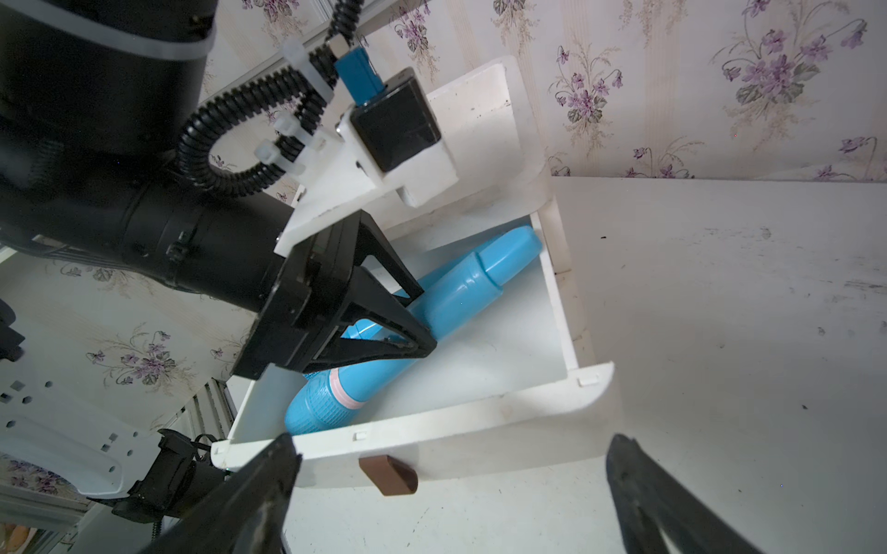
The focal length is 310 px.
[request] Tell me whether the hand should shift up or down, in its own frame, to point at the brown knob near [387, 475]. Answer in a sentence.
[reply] To aim directly at the brown knob near [387, 475], the end effector must shift, in its own frame, down.
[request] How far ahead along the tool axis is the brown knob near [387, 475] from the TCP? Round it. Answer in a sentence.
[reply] The approach-axis offset between the TCP and the brown knob near [387, 475] is 5 centimeters.
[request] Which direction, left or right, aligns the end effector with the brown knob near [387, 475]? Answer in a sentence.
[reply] The side of the gripper that the brown knob near [387, 475] is on is the left.
